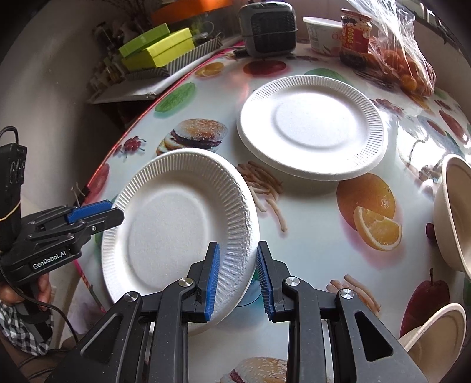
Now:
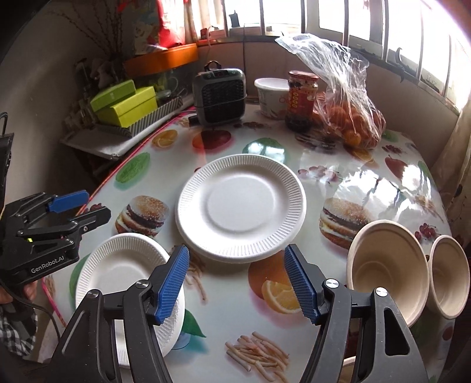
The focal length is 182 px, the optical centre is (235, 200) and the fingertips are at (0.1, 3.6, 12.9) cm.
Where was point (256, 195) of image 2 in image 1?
[331, 113]
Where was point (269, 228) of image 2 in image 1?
[352, 147]
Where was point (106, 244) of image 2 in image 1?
[146, 170]
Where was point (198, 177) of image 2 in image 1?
[261, 94]
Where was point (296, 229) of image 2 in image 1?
[382, 151]
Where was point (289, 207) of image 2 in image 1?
[370, 129]
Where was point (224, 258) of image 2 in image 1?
[310, 172]
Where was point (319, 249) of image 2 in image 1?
[403, 178]
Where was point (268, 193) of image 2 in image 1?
[344, 113]
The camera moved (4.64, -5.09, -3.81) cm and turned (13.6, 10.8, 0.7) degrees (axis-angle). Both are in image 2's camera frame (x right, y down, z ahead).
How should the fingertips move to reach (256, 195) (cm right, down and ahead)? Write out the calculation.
Same point in image 1: (331, 113)
Lens distortion: too large to triangulate
Depth ≈ 25.1 cm
Right of the camera = (x − centre x) × depth ÷ focal length = (256 − 235) × 25.1 ÷ 182 = 2.9 cm
Down from the camera = (y − centre y) × depth ÷ focal length = (195 − 200) × 25.1 ÷ 182 = -0.7 cm
From the fingertips = (right, down, depth) − fingertips = (2.9, -0.7, 25.1) − (0.1, 3.6, 12.9) = (2.8, -4.3, 12.2) cm
Would the fingertips close on that exact spot? no
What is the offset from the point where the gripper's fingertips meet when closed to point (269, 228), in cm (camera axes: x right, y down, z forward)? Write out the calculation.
Same point in image 1: (352, 147)
Lens distortion: too large to triangulate
Depth ≈ 21.7 cm
Right of the camera ≈ 4.2 cm
Down from the camera ≈ 3.4 cm
From the fingertips = (right, down, depth) − fingertips = (4.2, 3.4, 21.7) − (0.1, 3.6, 12.9) = (4.1, -0.2, 8.8) cm
Would the fingertips close on that exact spot? no
